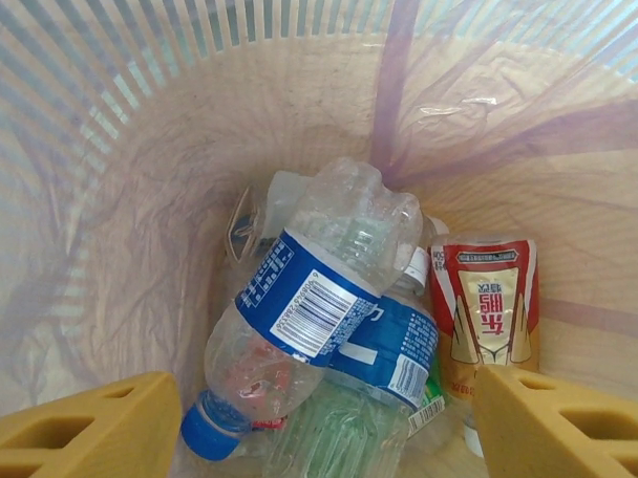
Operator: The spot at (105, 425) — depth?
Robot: 68 millimetres
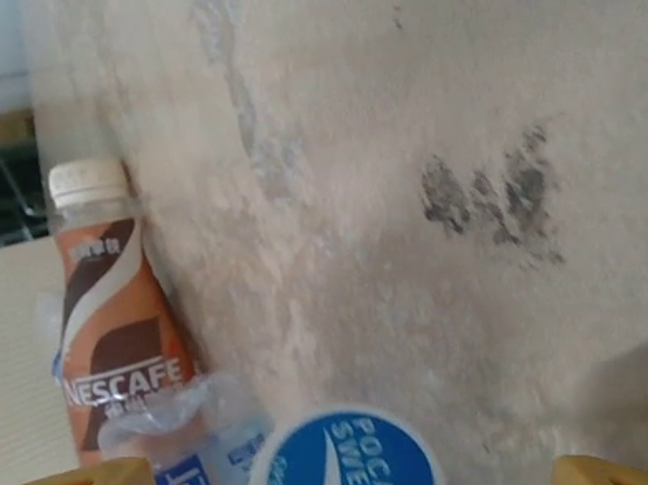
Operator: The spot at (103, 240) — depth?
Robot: 283 millimetres
